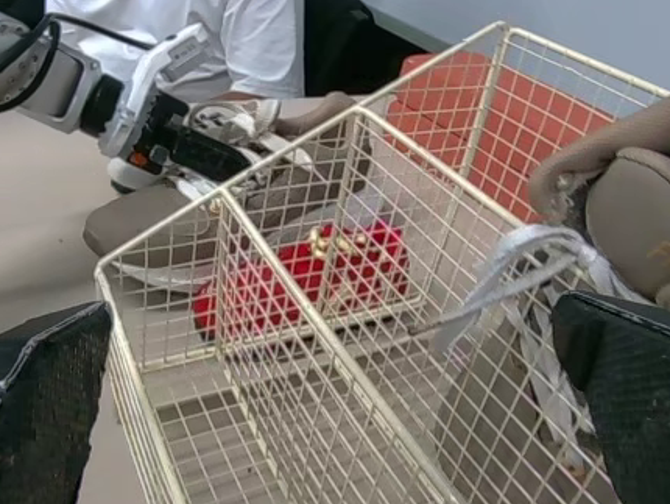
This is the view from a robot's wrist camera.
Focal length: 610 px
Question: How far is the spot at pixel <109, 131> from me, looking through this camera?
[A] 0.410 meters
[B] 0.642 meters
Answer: A

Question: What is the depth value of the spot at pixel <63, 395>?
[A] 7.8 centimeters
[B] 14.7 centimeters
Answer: A

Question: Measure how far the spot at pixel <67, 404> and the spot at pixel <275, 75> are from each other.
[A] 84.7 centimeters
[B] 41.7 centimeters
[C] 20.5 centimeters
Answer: A

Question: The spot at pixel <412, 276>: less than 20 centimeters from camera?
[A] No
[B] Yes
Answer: A

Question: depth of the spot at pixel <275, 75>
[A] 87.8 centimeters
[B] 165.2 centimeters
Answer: A

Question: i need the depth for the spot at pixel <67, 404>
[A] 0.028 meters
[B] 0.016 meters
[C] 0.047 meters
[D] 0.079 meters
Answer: D

